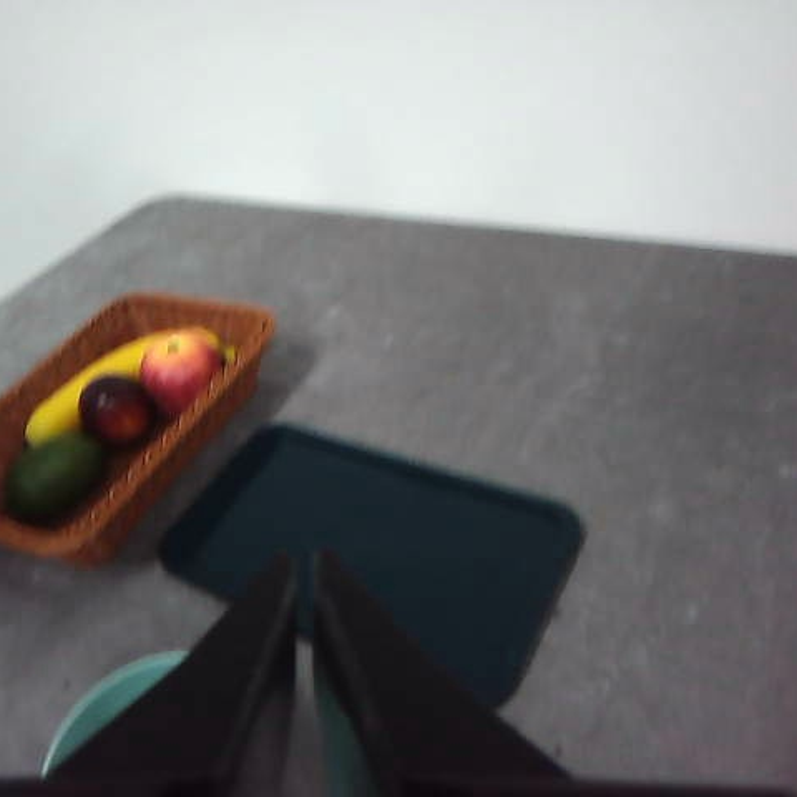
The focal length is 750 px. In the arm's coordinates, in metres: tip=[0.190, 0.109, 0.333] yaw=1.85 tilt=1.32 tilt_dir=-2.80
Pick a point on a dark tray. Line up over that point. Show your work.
Dark tray: pixel (420, 550)
Where the gripper would land: below the picture
Offset right in the picture ≈ 0.012 m
Offset up in the picture ≈ 0.265 m
Picture right, in the arm's axes = (cos(yaw), sin(yaw)) = (cos(1.85), sin(1.85)) = (-0.276, 0.961)
Picture up, in the arm's axes = (-sin(yaw), cos(yaw)) = (-0.961, -0.276)
Move = offset right * picture right + offset up * picture up = 0.012 * (-0.276, 0.961) + 0.265 * (-0.961, -0.276) = (-0.258, -0.062) m
Target = tip + move = (0.190, 0.109) + (-0.258, -0.062) = (-0.068, 0.047) m
Length of the move = sqrt((-0.258)^2 + (-0.062)^2) = 0.265 m
Lined up before moving (within 0.02 m)? 0.265 >= 0.02, so no
